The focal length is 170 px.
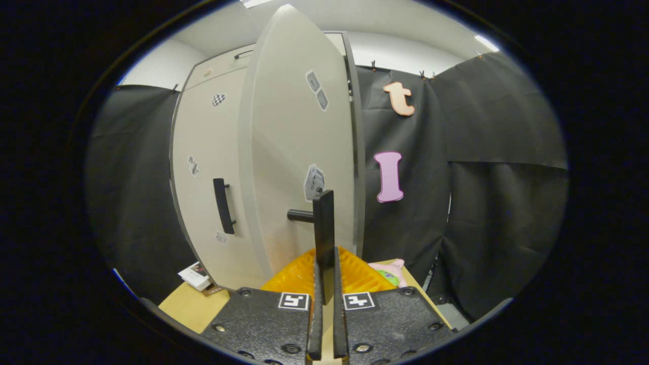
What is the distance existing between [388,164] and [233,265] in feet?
2.852

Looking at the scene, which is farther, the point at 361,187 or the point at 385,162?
the point at 385,162

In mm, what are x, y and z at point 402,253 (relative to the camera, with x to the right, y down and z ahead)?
(527, 520, 945)

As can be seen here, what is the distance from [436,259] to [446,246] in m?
0.200

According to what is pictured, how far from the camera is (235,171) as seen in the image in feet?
1.061

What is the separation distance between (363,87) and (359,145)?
2.489 ft

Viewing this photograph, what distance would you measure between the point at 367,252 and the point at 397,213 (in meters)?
0.339

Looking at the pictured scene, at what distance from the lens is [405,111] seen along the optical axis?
795 mm

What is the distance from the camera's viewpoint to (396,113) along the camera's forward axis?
79.7cm

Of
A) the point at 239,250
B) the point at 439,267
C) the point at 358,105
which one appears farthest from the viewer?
the point at 439,267

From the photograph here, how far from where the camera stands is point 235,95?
0.961 feet

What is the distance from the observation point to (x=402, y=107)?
31.13 inches

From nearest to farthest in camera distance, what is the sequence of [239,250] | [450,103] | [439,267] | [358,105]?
[358,105] < [239,250] < [450,103] < [439,267]

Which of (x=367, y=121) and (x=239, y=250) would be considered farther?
(x=367, y=121)

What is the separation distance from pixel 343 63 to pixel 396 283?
2.746ft

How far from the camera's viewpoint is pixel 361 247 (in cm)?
35.2

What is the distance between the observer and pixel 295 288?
0.239ft

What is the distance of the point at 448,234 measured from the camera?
2.837 feet

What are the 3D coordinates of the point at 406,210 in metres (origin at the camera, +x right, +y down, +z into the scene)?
(0.494, 0.166, 0.894)

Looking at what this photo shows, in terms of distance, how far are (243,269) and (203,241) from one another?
0.513 ft

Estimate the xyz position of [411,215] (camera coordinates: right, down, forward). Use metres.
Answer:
(0.539, 0.207, 0.902)

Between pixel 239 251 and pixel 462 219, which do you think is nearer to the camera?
pixel 239 251

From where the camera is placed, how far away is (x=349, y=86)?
0.286 metres
